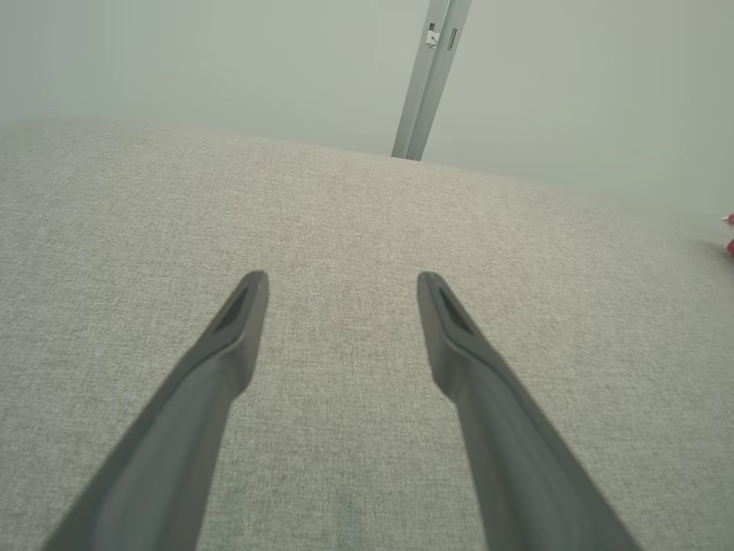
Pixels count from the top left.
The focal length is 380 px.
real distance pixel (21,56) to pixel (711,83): 1314 mm
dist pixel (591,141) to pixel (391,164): 590 mm
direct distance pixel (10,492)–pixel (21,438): 21 mm
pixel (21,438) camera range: 142 mm
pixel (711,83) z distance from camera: 737 mm
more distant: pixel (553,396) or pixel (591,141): pixel (591,141)
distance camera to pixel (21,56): 592 mm
